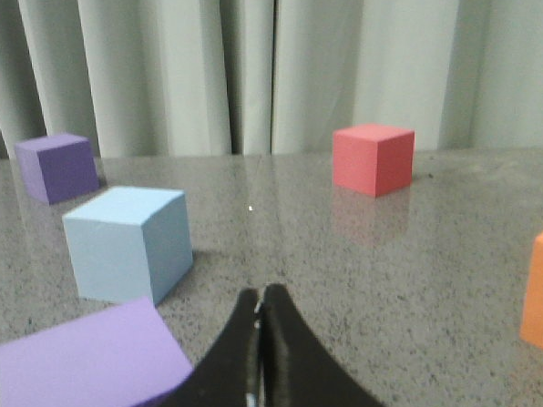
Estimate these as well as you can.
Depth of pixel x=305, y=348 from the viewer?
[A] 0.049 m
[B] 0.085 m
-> B
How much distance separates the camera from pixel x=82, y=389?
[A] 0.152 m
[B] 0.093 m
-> A
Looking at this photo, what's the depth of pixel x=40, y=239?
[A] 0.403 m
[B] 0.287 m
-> A
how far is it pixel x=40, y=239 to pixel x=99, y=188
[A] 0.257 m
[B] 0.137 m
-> B
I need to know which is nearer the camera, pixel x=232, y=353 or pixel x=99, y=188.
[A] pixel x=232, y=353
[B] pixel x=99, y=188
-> A
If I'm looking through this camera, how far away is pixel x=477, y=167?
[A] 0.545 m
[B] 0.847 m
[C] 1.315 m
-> A
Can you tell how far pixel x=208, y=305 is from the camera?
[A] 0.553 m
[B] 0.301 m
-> B
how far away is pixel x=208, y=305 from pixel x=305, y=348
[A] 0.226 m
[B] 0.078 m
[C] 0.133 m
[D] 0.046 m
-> A
